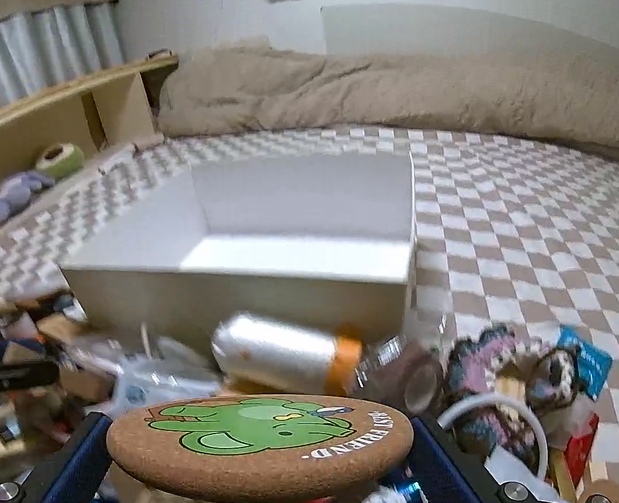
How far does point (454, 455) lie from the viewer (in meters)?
0.080

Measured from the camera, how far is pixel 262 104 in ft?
3.339

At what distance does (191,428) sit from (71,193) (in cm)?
93.2

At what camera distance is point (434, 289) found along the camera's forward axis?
0.358m

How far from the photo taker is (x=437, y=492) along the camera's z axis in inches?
3.08

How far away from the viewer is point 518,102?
2.513 ft

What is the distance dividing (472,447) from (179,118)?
1.170 meters

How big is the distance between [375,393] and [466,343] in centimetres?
9.0

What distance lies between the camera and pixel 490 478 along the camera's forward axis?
0.226ft

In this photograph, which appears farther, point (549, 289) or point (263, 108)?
point (263, 108)

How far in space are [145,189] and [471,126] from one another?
0.829 metres

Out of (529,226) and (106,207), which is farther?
(106,207)

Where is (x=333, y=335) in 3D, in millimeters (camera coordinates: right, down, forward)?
(15, 49, 209)

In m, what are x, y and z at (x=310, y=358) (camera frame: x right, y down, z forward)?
(0.001, 0.059, 0.193)

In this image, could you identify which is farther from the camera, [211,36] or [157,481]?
[211,36]

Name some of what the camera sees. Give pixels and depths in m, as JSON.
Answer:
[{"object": "round cork coaster", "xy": [261, 447], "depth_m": 0.073}]

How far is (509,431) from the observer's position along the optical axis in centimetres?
15.5

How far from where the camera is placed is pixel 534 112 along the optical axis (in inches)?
29.72
